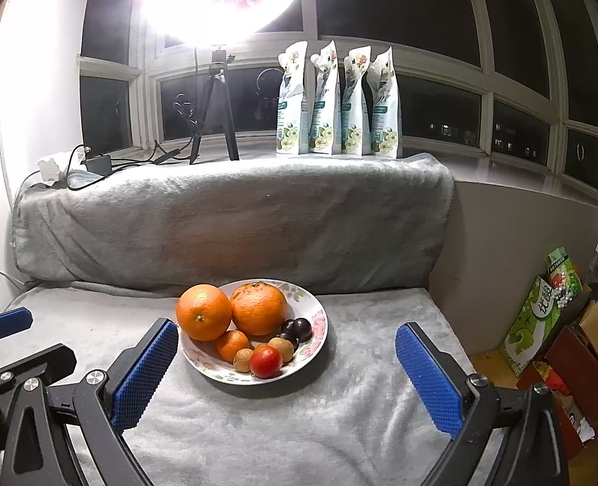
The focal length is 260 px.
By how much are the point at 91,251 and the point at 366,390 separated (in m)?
0.455

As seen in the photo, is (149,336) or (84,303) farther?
(84,303)

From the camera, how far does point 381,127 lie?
467 millimetres

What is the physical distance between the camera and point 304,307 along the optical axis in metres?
0.338

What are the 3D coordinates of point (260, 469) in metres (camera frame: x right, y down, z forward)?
(-0.030, 0.194, 0.161)

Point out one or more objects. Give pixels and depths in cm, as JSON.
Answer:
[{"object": "grey blanket", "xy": [283, 448], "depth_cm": 18.3}, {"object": "red tomato", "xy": [266, 362], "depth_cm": 22.7}, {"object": "raised blanket-draped ledge", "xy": [232, 230], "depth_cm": 34.1}, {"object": "lamp tripod", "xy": [228, 119], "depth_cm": 37.8}]

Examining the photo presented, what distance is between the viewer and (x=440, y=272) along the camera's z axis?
40.9cm

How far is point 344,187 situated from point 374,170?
4.8cm

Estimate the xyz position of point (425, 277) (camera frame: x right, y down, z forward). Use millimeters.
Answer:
(204, 55, 388)

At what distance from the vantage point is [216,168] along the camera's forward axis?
0.325 meters

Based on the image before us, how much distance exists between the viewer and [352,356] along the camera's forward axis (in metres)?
0.287

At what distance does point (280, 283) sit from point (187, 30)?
0.445 metres

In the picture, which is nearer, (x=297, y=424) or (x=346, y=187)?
(x=297, y=424)

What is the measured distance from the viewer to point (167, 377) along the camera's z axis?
249mm

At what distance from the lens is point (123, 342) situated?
0.285m

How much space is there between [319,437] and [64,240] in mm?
499

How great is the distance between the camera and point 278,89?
37.63 inches

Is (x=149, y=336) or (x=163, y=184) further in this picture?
(x=163, y=184)
